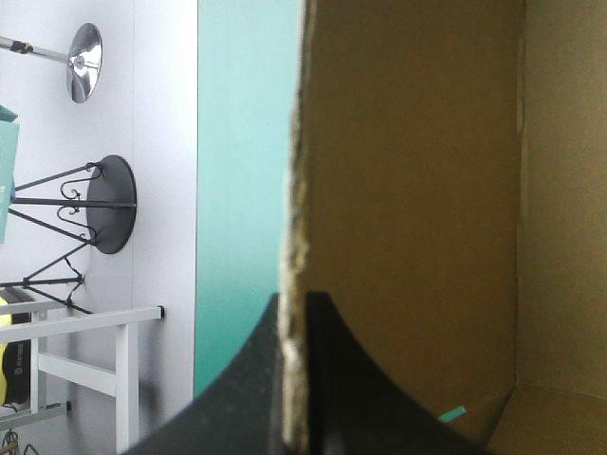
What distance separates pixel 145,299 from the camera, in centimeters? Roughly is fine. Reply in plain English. Looking through the camera, pixel 145,299 is about 196 cm away.
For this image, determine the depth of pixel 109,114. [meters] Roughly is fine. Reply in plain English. Looking through the camera, pixel 109,114 is about 2.23 m away.
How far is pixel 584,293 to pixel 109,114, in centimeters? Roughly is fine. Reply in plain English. From pixel 584,293 to pixel 109,114 it is 229 cm.
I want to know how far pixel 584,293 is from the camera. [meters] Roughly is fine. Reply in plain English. The camera sees pixel 584,293 at a depth of 0.24 m.
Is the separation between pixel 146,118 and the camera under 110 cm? no
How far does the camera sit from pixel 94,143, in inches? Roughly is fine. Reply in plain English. Looking through the camera, pixel 94,143 is about 91 in away.
